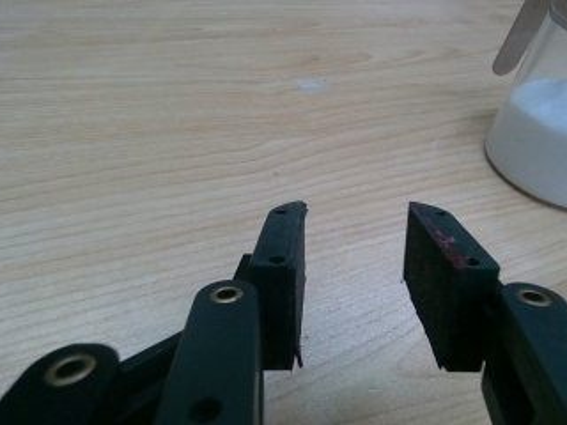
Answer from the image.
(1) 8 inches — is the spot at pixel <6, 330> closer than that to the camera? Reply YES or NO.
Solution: YES
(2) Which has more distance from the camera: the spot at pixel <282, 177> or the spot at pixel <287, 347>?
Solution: the spot at pixel <282, 177>
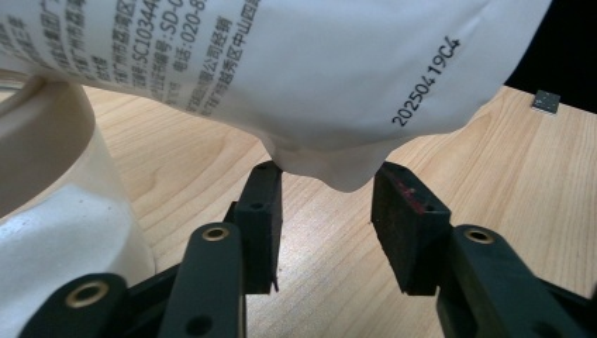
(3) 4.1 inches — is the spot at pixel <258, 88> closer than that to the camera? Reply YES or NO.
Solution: YES
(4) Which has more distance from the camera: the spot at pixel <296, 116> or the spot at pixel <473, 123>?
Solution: the spot at pixel <473, 123>
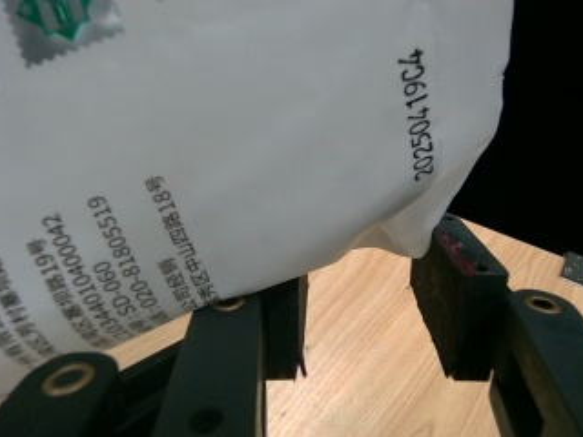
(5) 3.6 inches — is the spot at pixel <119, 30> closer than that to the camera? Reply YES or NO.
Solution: YES
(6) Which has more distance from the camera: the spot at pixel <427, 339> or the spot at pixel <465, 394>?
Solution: the spot at pixel <427, 339>
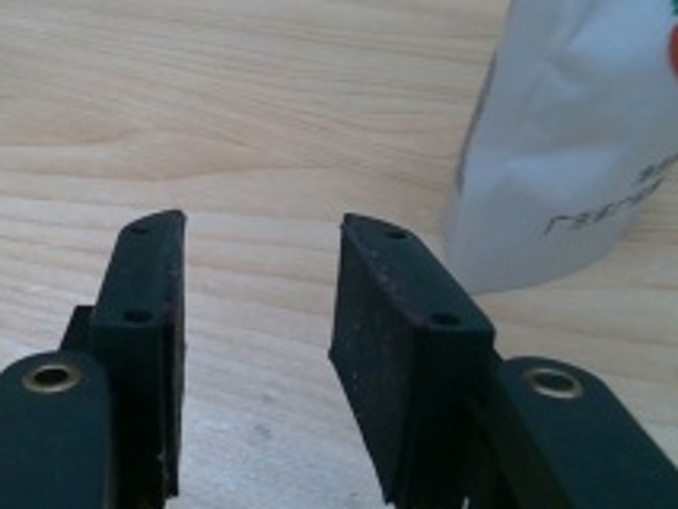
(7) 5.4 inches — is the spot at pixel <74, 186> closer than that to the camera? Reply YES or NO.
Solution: NO
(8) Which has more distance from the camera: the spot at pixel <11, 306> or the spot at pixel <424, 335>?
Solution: the spot at pixel <11, 306>
